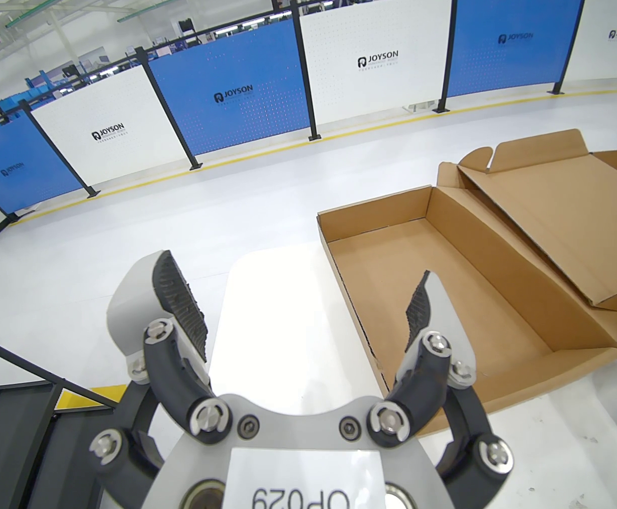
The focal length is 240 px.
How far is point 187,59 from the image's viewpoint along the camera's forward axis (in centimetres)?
201.8

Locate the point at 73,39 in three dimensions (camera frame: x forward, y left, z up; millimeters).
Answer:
(2762, 3213, 2960)

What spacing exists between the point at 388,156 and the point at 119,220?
2.41 metres

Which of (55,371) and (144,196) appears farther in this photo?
(144,196)

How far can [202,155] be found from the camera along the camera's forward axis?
2.60 metres

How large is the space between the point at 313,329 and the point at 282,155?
233.2 centimetres

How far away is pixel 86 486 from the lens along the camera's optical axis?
53.7 centimetres

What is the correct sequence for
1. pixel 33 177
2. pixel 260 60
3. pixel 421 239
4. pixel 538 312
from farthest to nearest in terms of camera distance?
pixel 33 177 → pixel 260 60 → pixel 421 239 → pixel 538 312

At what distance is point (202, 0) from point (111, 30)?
4.449ft

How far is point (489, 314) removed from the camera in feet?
1.02

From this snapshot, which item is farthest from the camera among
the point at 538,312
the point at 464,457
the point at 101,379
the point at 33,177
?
the point at 33,177

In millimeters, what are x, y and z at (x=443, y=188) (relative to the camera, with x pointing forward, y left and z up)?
(409, -226, 110)

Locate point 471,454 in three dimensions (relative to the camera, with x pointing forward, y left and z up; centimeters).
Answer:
(6.3, -4.6, -5.5)

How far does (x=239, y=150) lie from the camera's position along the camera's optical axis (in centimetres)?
261.7

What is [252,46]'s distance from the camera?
80.34 inches

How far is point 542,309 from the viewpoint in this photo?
0.28 m

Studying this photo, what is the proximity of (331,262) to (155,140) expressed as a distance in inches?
113.24

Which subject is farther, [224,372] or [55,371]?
[55,371]

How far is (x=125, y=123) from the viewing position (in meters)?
2.22

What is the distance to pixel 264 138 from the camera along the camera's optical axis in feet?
8.53

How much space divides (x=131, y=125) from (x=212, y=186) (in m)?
1.12

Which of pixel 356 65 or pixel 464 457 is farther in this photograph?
pixel 356 65

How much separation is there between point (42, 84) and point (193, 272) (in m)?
4.21
